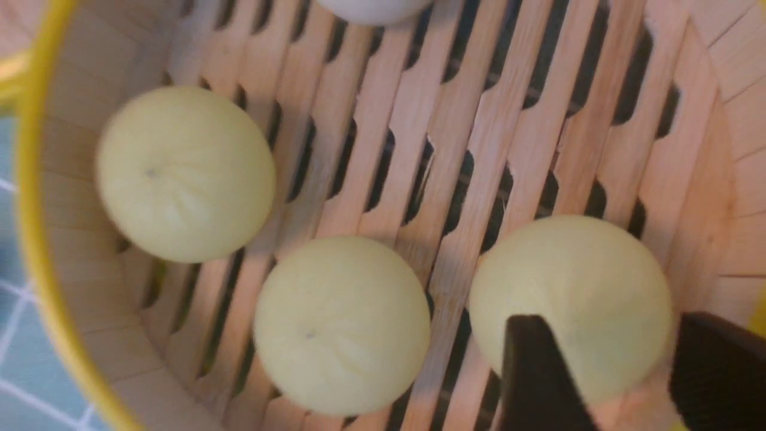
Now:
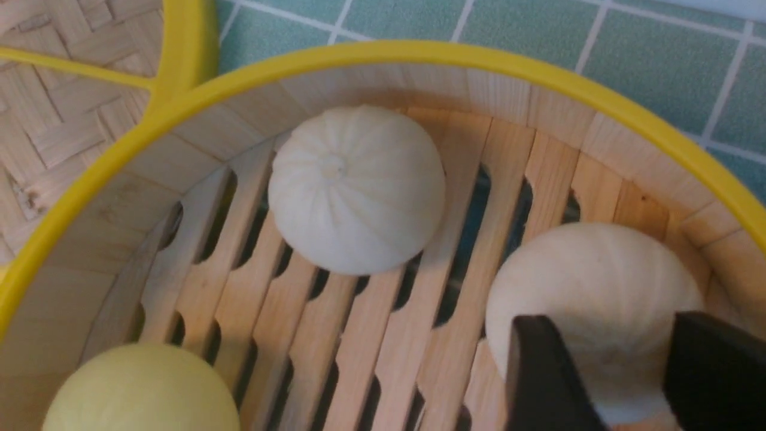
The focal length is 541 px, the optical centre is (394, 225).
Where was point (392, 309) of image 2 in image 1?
[404, 68]
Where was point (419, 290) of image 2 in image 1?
[428, 49]
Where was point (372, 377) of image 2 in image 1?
[387, 129]
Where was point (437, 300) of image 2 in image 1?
[445, 57]
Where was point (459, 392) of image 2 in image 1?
[464, 139]
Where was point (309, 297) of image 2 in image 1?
[326, 60]
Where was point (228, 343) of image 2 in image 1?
[254, 105]
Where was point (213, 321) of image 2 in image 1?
[237, 85]
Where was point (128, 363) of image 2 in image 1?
[170, 100]
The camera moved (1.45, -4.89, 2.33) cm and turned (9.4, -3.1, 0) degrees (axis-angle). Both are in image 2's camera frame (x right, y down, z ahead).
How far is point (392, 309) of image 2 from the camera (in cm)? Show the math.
Same point in image 1: (404, 68)
Lens distortion: small
Corrected for the turn = (404, 68) rotated by (-9.4, 3.1, 0) degrees = (433, 160)
Shift in y = 160 - 309 = -149 px
Pixels from centre = 160 - 225 = -65 px
Depth = (focal length · move down - pixels from centre · move ahead) / shift = (541 · (-4.89) - (-65) · 2.33) / (-149) = (-2645.49 - (-151.45)) / (-149) = -2494.04 / (-149) = 16.7 cm
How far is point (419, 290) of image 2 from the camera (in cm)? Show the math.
Same point in image 1: (428, 49)
Lens distortion: small
Corrected for the turn = (428, 49) rotated by (-9.4, 3.1, 0) degrees = (456, 142)
Shift in y = 142 - 290 = -148 px
Pixels from centre = 142 - 225 = -83 px
Depth = (focal length · move down - pixels from centre · move ahead) / shift = (541 · (-4.89) - (-83) · 2.33) / (-148) = (-2645.49 - (-193.39)) / (-148) = -2452.1 / (-148) = 16.6 cm
